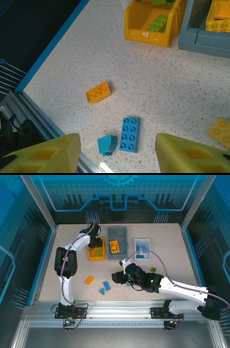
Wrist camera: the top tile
> Along the direction of approach, how far does the blue wedge at (107, 145) lie ahead of the tips? Reply in plain English.
Looks like 126 mm.
> Looking at the image, does the blue brick at (129, 134) sit to the right of the end effector? True or false?
true
> Identify whether the blue wedge at (107, 145) is left or right of the gripper in the image. Reply in plain English.
Easy: left.
